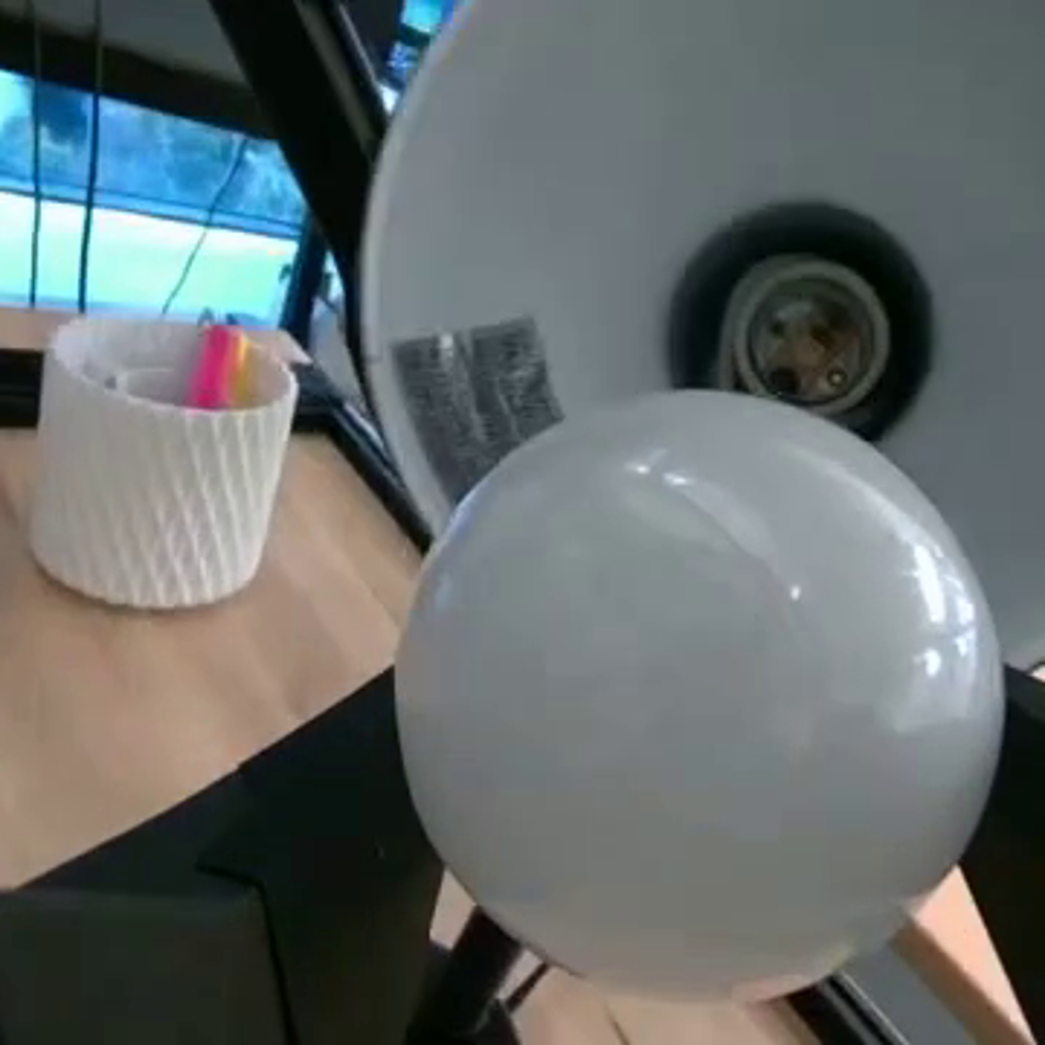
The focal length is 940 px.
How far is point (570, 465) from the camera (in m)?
0.082
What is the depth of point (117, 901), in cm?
4.4
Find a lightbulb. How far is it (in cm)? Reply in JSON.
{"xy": [695, 698], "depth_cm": 7.5}
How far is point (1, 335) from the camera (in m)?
0.667
